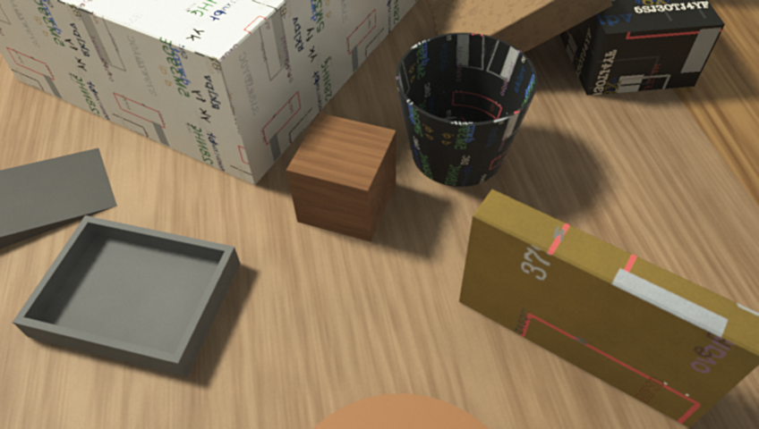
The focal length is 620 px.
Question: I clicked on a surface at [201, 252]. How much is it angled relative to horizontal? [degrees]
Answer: 90

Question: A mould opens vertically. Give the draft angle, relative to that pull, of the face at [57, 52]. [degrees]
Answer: 0

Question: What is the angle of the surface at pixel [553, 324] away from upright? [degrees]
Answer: 0

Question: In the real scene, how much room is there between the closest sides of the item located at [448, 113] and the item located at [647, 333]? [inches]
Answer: 1.7

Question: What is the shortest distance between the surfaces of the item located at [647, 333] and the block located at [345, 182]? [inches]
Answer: 1.8

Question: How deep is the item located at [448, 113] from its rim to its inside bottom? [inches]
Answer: 1.8

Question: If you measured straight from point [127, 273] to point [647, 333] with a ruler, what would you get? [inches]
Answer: 7.9

